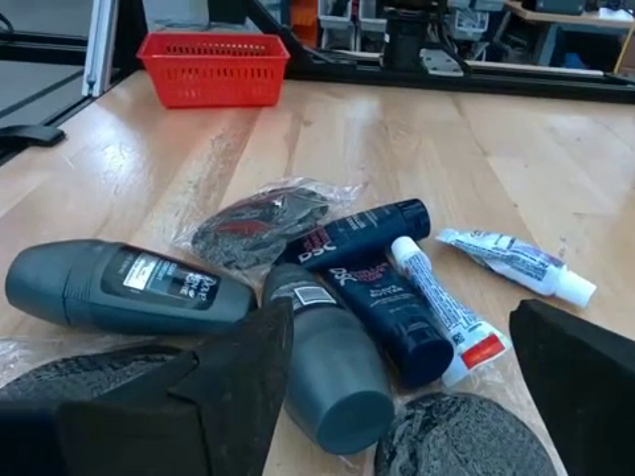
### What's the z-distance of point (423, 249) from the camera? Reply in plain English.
It's 289mm away.

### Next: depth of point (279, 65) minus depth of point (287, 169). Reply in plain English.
Depth difference is 88mm.

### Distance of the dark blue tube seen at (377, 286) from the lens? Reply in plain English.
Somewhere near 230mm.

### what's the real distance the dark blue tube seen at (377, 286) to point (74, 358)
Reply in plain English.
Approximately 148mm.

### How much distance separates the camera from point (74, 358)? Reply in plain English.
I'd say 208mm.

